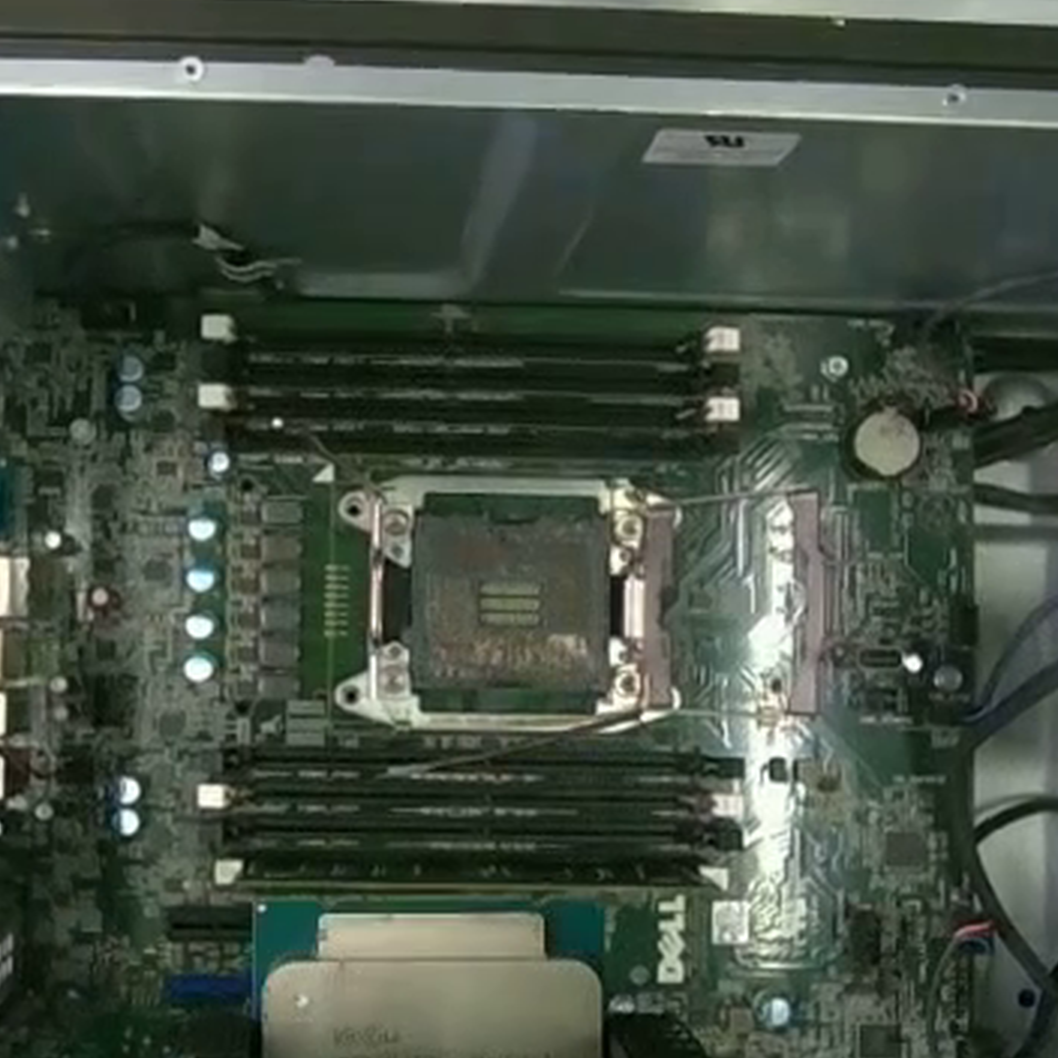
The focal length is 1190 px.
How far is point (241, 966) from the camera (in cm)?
35.3
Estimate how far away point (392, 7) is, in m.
0.212
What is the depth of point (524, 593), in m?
0.357
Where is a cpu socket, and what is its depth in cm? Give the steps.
Pixel: (515, 587)
Endpoints: (371, 604), (659, 604)
Size in pixels = 659 - 371 = 288 px
Physical size ≈ 8.5 cm
Depth = focal length * physical size / size in pixels = 1190 * 8.5 / 288 = 35.1 cm
